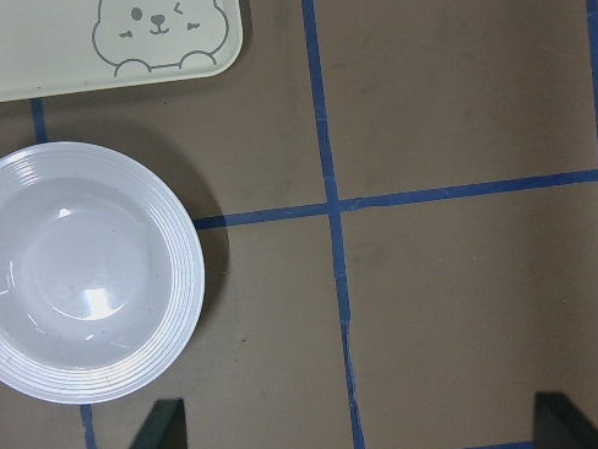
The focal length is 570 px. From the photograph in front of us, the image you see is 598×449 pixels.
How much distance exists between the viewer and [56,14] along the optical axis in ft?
1.574

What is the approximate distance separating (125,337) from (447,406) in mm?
292

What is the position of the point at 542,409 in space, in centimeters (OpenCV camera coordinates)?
(6.0, 4.6, 14.2)

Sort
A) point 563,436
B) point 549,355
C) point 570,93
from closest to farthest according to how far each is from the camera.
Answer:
point 563,436
point 570,93
point 549,355

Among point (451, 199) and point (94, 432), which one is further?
point (94, 432)

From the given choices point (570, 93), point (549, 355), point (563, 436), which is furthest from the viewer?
point (549, 355)

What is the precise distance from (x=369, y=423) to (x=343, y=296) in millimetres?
120

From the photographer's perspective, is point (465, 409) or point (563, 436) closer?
point (563, 436)

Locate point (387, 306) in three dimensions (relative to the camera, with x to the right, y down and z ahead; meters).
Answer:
(0.079, 0.072, 0.506)

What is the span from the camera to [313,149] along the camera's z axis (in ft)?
1.606

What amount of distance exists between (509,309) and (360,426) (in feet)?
0.556

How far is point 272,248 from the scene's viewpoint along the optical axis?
1.650ft

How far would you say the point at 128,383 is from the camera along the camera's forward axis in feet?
1.615

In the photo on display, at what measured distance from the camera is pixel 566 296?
49.8cm

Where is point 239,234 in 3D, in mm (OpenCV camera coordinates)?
(-52, 9, 502)

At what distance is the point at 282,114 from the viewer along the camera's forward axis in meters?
0.486

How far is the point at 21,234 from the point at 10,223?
0.044 feet

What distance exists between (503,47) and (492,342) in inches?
10.12

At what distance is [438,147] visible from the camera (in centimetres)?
48.5

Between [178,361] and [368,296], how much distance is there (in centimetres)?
18.0

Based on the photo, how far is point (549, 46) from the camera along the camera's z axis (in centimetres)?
46.9

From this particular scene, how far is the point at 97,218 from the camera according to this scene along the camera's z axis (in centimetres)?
49.7

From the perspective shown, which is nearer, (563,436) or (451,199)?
(563,436)
